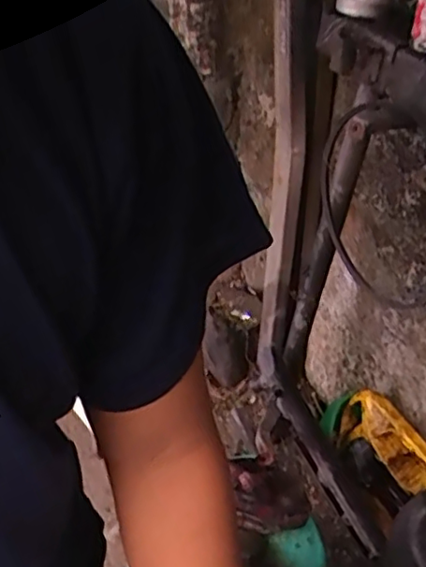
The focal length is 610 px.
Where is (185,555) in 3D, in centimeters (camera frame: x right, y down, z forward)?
(-1.8, 17.9, 40.3)

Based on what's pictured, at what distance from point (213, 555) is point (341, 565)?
2.849 ft

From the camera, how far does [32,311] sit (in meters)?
0.244

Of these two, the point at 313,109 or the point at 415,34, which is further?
the point at 313,109

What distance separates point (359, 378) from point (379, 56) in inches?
28.72

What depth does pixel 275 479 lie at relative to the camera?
94.3 centimetres

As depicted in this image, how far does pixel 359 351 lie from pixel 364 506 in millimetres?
316

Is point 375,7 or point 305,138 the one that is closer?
point 375,7

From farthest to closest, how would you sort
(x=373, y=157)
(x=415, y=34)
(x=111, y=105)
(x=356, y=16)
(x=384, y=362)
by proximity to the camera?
(x=384, y=362), (x=373, y=157), (x=356, y=16), (x=415, y=34), (x=111, y=105)

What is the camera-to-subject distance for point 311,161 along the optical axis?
1.249 meters

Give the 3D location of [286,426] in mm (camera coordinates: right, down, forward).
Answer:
(164, 317, 1346)

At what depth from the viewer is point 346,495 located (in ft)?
4.048

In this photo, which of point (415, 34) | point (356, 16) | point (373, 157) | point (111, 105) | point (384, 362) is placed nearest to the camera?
point (111, 105)

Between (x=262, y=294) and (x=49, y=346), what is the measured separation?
4.190 feet

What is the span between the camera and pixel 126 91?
25.3 centimetres

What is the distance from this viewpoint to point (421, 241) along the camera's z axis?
1021 millimetres

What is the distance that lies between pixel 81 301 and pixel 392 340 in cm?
101.3

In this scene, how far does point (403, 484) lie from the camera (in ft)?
3.803

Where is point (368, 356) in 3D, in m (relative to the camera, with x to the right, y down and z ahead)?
(0.332, 0.157, 1.286)

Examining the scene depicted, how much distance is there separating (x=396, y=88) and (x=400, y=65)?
0.107 feet

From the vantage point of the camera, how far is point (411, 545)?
835 millimetres

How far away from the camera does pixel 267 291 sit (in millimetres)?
1509

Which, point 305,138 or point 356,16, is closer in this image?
point 356,16
